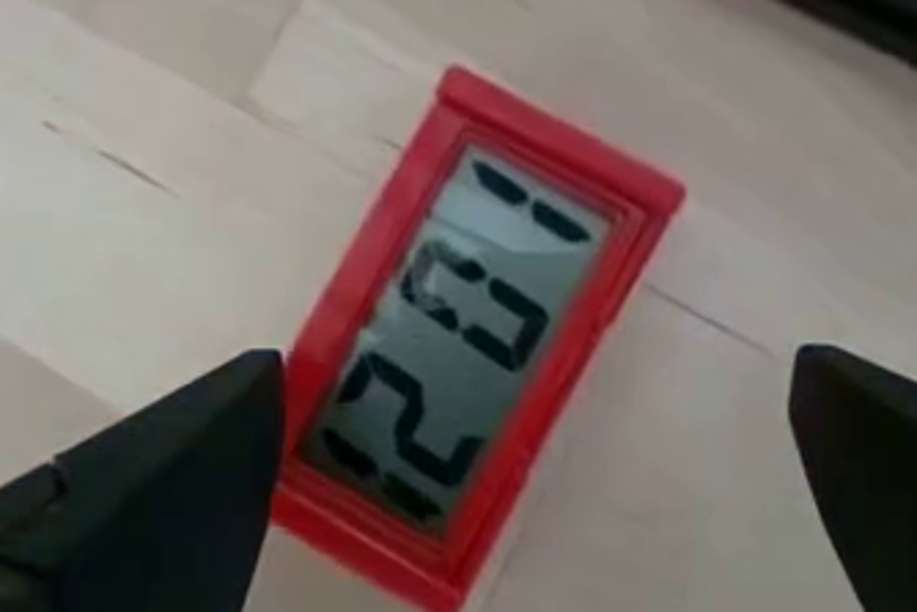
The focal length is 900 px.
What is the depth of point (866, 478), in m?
0.09
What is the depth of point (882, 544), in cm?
8.8
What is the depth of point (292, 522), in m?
0.11
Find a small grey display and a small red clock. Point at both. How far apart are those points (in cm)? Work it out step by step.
Small grey display: at (454, 338), depth ≈ 11.5 cm
Small red clock: at (520, 215), depth ≈ 11.7 cm
Gap in the image plane ≈ 1.8 cm
Depth gap = 11.7 − 11.5 = 0.2 cm
Distance = √(gap in the image plane² + depth gap²) = √(1.8² + 0.2²) = 1.8 cm
